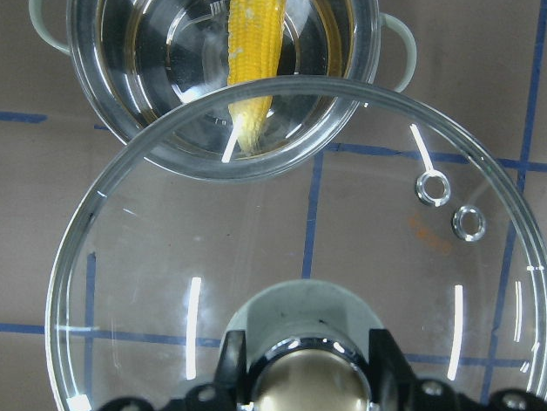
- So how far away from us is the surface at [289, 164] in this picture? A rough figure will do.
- The surface at [289, 164] sits about 32 cm away.
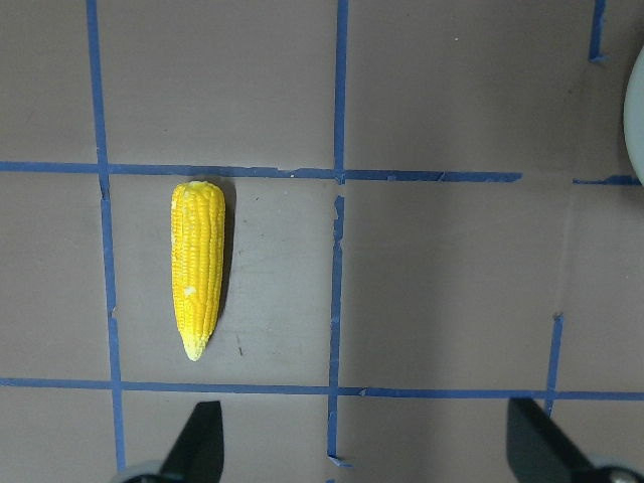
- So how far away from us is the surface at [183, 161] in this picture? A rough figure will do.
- The surface at [183, 161] sits about 47 cm away.
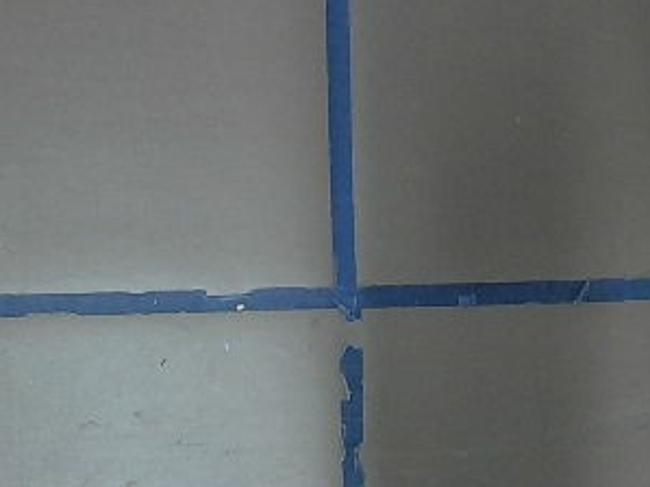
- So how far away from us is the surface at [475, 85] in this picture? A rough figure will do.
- The surface at [475, 85] sits about 44 cm away.
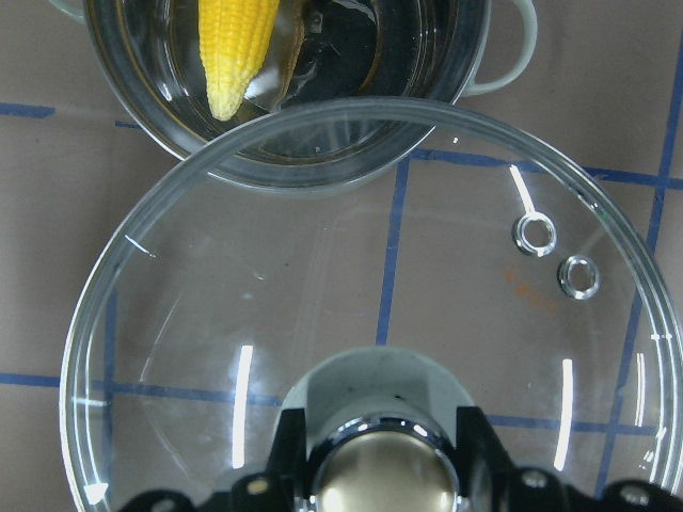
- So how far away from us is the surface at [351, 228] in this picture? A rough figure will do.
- The surface at [351, 228] sits about 44 cm away.
